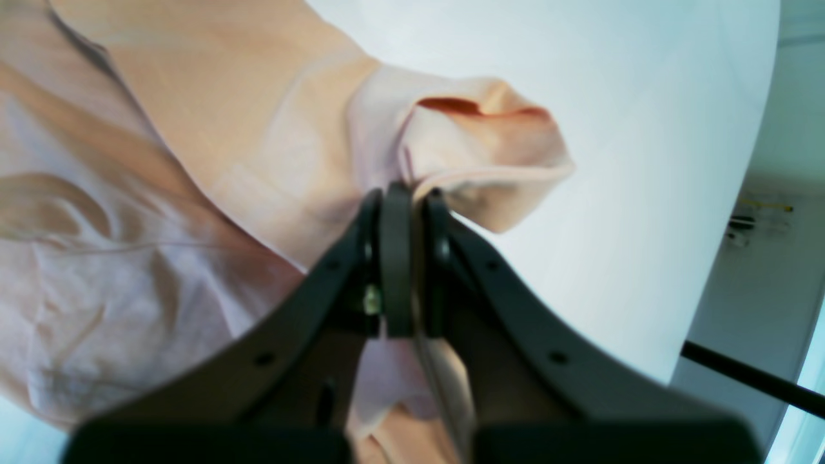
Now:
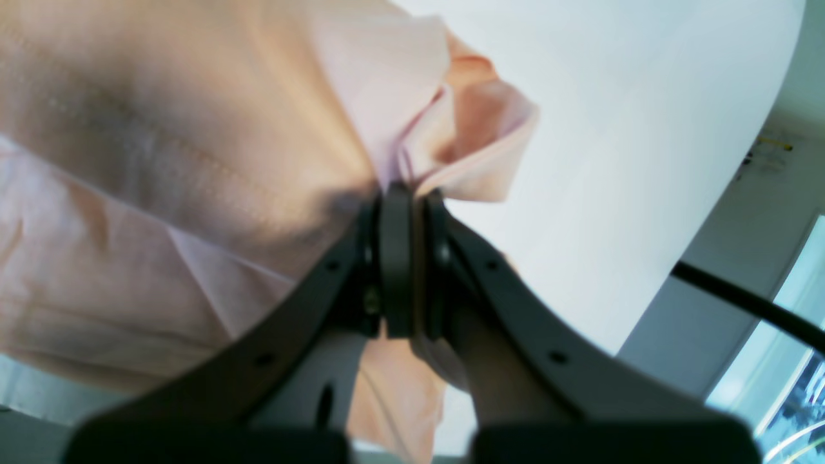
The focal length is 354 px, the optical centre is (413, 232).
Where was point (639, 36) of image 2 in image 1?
[601, 148]
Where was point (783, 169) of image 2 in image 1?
[789, 229]
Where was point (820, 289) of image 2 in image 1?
out of view
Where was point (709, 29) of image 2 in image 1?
[661, 135]
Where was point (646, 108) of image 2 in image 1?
[621, 202]
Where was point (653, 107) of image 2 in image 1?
[626, 200]
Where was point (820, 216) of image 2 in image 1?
out of view
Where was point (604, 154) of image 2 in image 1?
[590, 243]
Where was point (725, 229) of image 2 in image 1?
[747, 294]
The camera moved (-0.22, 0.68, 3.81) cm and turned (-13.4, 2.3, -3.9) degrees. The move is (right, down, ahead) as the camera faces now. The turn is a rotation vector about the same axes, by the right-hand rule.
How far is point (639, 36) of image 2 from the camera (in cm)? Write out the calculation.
Same point in image 1: (601, 148)
Lens distortion: small
With the camera's turn undone = (601, 148) rotated by (13.4, -2.3, 3.9) degrees = (606, 71)
Disparity in y = 71 - 36 = 35 px
Pixels from centre = 71 - 232 = -161 px
Depth = (focal length · move down - pixels from centre · move ahead) / disparity = (354 · 0.68 - (-161) · 3.81) / 35 = (240.72 - (-613.41)) / 35 = 854.13 / 35 = 24.4 cm
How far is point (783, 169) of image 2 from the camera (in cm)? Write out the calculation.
Same point in image 1: (789, 229)
Lens distortion: small
With the camera's turn undone = (789, 229) rotated by (13.4, -2.3, 3.9) degrees = (769, 171)
Disparity in x = 769 - 783 = -14 px
Pixels from centre = 769 - 413 = 356 px
Depth = (focal length · move right - pixels from centre · move ahead) / disparity = (354 · (-0.22) - 356 · 3.81) / (-14) = (-77.88 - 1356.36) / (-14) = -1434.24 / (-14) = 102.4 cm
